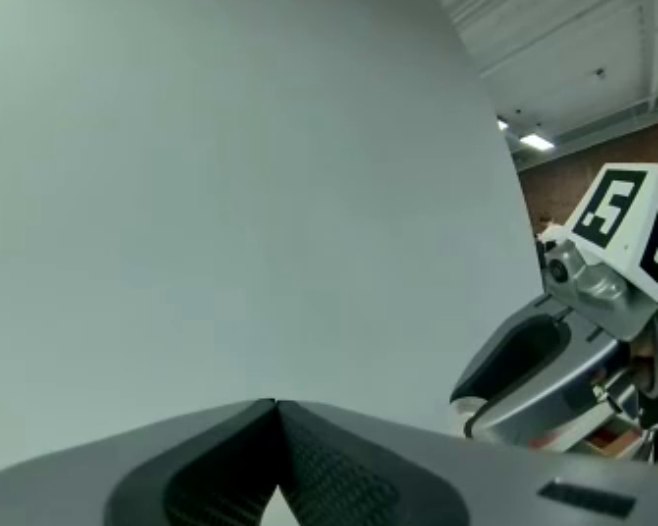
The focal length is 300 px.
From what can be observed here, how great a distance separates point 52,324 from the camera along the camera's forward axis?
29.7cm

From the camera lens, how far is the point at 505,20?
5.572 ft

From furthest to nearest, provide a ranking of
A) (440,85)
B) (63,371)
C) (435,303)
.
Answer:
(440,85)
(435,303)
(63,371)

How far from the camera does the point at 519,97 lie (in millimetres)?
3099

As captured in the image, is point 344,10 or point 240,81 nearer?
point 240,81

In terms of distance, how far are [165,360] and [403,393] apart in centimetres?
52.6

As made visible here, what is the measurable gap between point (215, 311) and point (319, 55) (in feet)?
2.227

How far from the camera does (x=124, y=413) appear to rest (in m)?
0.338

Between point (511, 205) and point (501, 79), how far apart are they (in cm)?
237.3

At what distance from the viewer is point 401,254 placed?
2.371ft

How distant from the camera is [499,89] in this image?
9.336 ft

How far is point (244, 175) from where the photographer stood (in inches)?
19.93

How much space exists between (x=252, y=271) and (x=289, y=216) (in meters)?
0.132

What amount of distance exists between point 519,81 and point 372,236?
11.241 feet

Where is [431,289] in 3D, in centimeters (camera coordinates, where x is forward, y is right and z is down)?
(77.5, 26.9, 6.9)

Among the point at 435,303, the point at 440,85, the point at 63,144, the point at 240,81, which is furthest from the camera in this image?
the point at 440,85

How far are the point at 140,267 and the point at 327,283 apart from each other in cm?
33.8

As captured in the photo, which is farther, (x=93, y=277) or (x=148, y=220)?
(x=148, y=220)

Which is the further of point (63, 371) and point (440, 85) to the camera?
point (440, 85)

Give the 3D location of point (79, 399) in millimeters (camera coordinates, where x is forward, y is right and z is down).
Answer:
(304, -340, 197)

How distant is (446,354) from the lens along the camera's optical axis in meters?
0.785

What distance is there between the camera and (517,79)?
2673 mm

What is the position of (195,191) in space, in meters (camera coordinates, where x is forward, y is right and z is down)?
(0.449, -0.218, -0.120)
